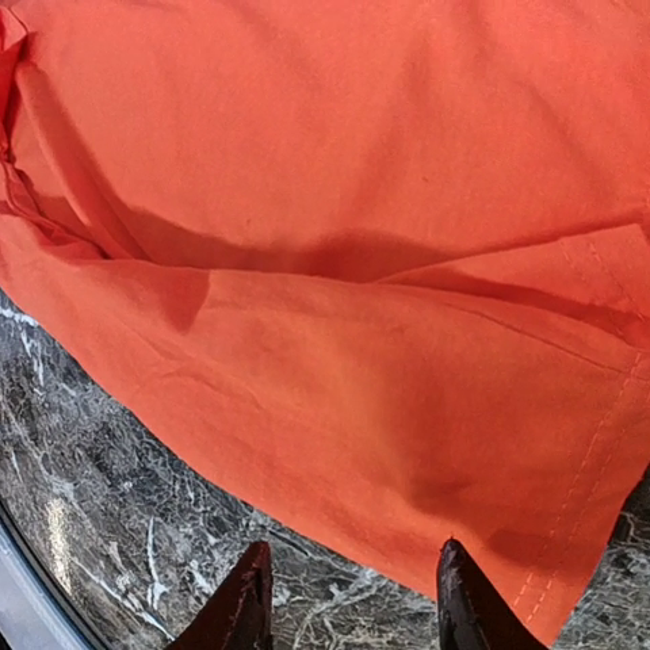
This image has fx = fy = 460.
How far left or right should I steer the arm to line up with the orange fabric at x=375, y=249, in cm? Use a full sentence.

The lateral move that lines the hand up with the orange fabric at x=375, y=249 is 0.5 centimeters right.

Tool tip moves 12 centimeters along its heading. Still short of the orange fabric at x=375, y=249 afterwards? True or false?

False.

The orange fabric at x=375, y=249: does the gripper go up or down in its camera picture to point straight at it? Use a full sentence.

Seen from the hand camera, aiming at the orange fabric at x=375, y=249 calls for a shift up.

